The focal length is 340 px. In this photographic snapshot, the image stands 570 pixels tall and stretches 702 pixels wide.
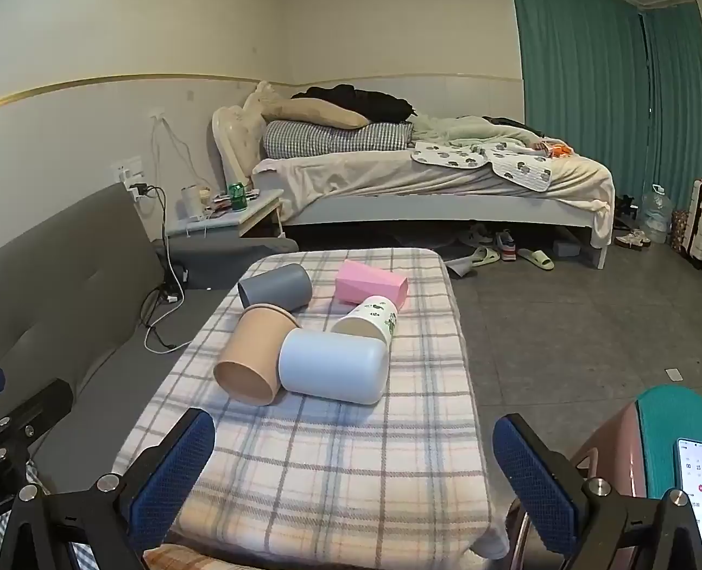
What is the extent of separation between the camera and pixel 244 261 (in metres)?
1.036

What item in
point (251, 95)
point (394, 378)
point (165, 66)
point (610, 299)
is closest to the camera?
point (394, 378)

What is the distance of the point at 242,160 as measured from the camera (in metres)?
1.702

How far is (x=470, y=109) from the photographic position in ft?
8.596

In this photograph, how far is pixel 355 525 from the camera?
22.1 cm

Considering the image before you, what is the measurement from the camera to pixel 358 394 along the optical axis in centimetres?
31.8

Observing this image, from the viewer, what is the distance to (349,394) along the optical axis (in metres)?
0.322

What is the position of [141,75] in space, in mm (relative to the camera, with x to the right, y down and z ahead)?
(-886, -926, 1015)

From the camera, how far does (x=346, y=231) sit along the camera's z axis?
2.027 m

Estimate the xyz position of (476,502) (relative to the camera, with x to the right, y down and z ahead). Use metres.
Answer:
(0.107, 0.181, 0.224)

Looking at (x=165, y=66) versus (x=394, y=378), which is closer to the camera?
(x=394, y=378)

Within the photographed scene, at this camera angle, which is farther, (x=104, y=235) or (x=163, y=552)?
(x=104, y=235)

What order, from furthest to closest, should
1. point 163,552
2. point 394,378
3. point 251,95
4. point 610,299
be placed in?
1. point 251,95
2. point 610,299
3. point 394,378
4. point 163,552

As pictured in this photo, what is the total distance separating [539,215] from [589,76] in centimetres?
225.2

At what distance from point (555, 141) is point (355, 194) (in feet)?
4.255

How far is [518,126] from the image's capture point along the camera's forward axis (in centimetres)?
192.1

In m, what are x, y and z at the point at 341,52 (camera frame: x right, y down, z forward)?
(-0.096, -2.144, 2.539)

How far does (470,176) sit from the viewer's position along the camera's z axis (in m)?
1.510

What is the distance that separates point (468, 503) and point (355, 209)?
5.181 feet

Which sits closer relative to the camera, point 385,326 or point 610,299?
point 385,326

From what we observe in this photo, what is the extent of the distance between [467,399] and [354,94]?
1.901 metres

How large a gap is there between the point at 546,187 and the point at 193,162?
68.65 inches

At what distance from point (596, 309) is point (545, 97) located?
2312 millimetres
